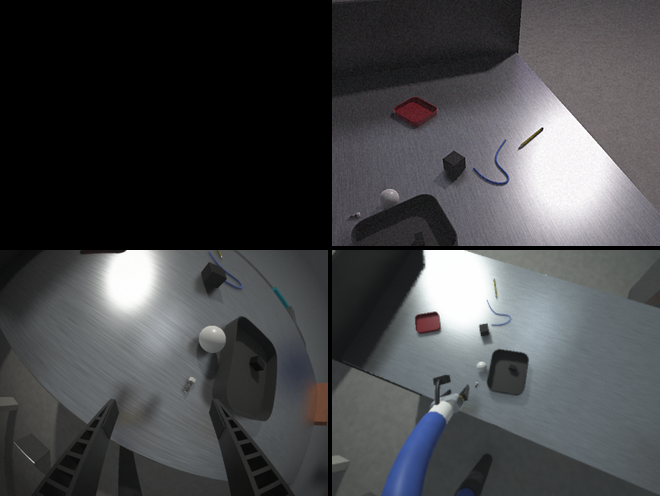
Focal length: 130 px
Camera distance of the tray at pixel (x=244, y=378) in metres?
0.228 m
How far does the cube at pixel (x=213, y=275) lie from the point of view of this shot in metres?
0.210 m
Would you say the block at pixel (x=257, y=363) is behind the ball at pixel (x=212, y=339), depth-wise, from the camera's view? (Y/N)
Y
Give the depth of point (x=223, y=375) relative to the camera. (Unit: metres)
0.189 m
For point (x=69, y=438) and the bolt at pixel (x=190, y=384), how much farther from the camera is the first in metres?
0.655 m
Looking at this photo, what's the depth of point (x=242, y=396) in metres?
0.221 m
